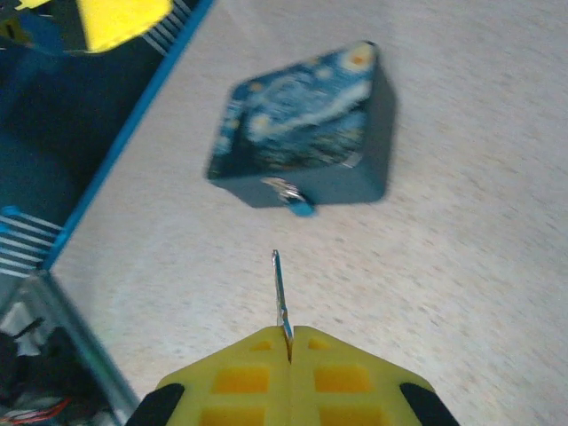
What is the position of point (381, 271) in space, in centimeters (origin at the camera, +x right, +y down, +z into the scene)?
(8.2, 4.7, 29.7)

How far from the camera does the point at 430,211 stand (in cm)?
29.4

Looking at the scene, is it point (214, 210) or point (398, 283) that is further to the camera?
point (214, 210)

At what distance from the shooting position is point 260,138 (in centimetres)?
33.8

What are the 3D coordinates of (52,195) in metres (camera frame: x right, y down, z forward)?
(-0.461, -0.042, 0.682)

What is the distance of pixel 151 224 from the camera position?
519 mm

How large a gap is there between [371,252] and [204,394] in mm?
264

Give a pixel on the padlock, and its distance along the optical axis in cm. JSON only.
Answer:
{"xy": [284, 190], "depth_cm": 33.2}

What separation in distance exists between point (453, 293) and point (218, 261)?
9.99 inches

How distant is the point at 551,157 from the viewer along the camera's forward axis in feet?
0.853

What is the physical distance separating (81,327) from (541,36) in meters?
0.655

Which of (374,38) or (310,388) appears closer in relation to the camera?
(310,388)

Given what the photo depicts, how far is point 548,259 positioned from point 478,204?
6.2 cm

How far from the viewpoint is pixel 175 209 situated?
1.643 ft

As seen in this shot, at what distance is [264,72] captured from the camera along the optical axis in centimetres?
51.6

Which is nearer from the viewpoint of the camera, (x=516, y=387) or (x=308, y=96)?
(x=516, y=387)

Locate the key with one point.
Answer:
(280, 293)

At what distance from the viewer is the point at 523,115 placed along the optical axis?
284 millimetres

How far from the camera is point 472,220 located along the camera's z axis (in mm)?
273
